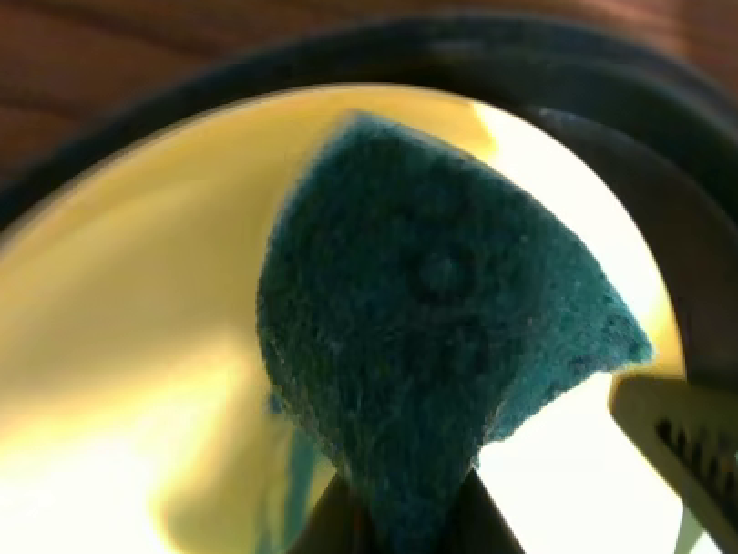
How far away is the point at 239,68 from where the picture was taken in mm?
115

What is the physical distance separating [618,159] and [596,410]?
0.237 feet

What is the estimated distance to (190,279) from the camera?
0.111 meters

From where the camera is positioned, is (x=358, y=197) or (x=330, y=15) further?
(x=330, y=15)

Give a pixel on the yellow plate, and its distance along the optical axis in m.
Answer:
(57, 367), 0.105 m

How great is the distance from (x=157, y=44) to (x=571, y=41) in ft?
0.304

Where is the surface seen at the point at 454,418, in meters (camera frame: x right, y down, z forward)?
(0.011, 0.018, 0.073)

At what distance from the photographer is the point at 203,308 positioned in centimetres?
11.2

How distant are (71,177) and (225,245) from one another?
2.8cm

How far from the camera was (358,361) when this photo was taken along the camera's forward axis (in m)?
0.075

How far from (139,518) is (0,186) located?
0.208 ft

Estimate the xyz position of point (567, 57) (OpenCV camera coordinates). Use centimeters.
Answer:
(4.8, -5.2, 13.8)

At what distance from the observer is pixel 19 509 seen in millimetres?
105

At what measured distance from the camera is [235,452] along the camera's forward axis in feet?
0.383

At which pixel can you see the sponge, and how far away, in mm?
(429,312), 75 mm

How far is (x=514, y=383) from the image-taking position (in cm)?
7.7

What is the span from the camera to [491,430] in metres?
0.076

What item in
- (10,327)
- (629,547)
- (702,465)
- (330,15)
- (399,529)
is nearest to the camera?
(399,529)

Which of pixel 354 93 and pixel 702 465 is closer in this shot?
pixel 354 93
